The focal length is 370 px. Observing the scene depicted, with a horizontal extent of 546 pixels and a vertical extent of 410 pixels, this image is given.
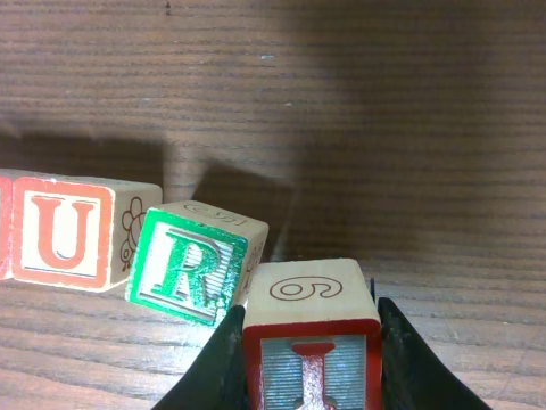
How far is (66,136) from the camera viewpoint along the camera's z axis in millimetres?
139

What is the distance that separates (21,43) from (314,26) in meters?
0.106

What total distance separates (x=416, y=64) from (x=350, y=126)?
30 mm

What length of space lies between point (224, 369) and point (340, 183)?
0.250 ft

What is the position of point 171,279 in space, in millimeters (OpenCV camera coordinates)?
(-28, 21, 105)

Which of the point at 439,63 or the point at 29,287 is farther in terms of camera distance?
the point at 29,287

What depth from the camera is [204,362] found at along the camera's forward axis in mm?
67

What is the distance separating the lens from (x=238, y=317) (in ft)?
0.281

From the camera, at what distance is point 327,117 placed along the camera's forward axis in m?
0.124

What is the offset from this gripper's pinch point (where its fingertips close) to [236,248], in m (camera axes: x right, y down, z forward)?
(-0.018, -0.023, 0.007)

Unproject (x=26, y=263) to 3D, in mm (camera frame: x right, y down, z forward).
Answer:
(-71, 17, 112)

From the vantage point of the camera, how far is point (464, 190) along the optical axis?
4.64 inches

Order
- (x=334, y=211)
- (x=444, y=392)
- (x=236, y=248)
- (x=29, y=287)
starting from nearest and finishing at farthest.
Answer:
(x=444, y=392)
(x=236, y=248)
(x=334, y=211)
(x=29, y=287)

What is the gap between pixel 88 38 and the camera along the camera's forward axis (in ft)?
0.444

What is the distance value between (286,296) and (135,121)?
0.086m

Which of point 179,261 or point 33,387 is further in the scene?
point 33,387

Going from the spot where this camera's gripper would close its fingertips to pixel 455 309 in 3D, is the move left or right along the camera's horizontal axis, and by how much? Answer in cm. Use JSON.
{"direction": "right", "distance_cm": 5.5}

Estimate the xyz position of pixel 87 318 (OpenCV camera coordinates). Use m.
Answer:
(-0.069, 0.042, 0.143)

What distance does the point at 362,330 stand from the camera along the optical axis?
76 mm

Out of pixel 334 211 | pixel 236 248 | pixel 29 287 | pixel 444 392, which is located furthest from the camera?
pixel 29 287

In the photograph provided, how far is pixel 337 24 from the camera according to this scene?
0.121m

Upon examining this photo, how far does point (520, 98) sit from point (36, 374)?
20.1cm

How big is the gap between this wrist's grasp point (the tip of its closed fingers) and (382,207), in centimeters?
5.3

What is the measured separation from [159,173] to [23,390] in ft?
0.331

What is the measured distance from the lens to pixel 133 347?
0.141 m

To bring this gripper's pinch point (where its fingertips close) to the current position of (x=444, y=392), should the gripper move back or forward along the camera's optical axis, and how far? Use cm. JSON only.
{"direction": "back", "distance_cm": 3.9}

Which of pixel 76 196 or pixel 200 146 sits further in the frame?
pixel 200 146
